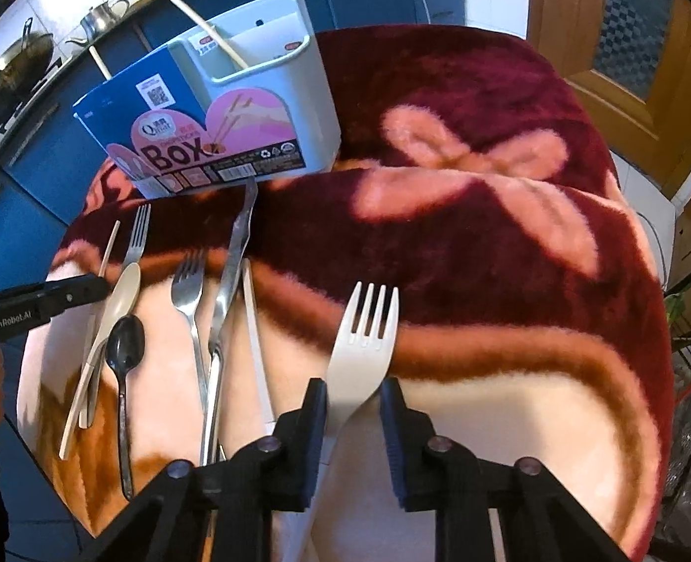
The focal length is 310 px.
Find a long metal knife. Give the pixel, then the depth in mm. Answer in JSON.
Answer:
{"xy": [232, 264], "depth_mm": 154}

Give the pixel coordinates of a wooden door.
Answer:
(638, 40)

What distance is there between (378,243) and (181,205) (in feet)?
0.517

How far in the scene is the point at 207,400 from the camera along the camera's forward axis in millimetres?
128

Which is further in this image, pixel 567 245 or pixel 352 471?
pixel 567 245

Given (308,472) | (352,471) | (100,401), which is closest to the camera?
(308,472)

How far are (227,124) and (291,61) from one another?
5.3 centimetres

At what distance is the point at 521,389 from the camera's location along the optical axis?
10.6cm

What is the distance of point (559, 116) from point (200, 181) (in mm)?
283

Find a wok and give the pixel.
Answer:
(9, 80)

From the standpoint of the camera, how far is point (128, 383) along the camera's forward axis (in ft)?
0.483

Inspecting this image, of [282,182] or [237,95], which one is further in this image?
[282,182]

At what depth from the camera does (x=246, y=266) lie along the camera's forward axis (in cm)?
15.8

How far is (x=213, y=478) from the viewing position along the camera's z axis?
0.198ft

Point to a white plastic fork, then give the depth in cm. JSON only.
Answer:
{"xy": [363, 343], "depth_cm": 12.7}

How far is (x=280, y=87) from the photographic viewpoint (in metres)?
0.137

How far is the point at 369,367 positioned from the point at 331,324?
0.090 ft

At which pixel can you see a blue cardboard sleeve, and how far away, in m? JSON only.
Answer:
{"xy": [177, 130], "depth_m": 0.151}

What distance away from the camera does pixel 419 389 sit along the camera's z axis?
0.381 feet

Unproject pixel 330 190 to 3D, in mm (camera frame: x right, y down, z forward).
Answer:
(-9, -54, 174)

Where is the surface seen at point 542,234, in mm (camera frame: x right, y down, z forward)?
(102, -27, 133)

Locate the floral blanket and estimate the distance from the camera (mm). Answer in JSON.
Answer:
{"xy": [475, 189], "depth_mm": 152}

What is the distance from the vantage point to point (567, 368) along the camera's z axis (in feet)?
0.339
